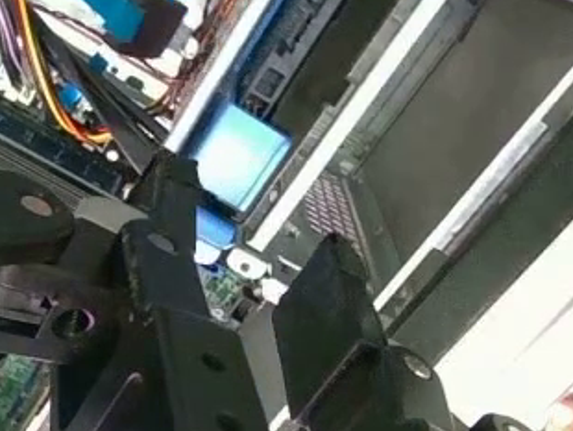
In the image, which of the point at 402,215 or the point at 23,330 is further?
the point at 402,215

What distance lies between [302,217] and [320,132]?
0.230 ft

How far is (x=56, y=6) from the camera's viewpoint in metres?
0.347

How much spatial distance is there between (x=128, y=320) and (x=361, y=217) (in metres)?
0.237

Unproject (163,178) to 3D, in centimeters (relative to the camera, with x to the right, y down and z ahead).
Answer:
(-2.4, -0.7, 14.5)

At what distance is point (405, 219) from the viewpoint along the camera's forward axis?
301 millimetres

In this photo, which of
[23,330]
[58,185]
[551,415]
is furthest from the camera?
[551,415]

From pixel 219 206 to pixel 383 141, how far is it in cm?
16.8

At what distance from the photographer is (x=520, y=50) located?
0.279 metres

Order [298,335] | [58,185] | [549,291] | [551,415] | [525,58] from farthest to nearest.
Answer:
1. [551,415]
2. [549,291]
3. [58,185]
4. [525,58]
5. [298,335]

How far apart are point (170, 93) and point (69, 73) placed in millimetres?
43

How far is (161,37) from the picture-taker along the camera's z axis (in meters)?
0.165

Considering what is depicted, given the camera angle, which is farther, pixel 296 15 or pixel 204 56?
pixel 204 56

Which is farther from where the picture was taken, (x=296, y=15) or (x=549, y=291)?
(x=549, y=291)

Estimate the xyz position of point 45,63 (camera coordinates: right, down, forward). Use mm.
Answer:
(-98, -62, 293)

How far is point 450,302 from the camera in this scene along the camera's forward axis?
222 millimetres

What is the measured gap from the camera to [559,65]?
0.242 meters

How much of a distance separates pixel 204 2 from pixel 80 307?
0.794 ft

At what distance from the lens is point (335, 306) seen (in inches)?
5.59

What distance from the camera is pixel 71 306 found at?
0.106 metres

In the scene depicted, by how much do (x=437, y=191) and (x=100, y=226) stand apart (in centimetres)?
18.8

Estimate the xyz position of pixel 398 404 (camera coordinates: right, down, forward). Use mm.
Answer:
(17, 29, 112)

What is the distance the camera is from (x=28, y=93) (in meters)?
0.324
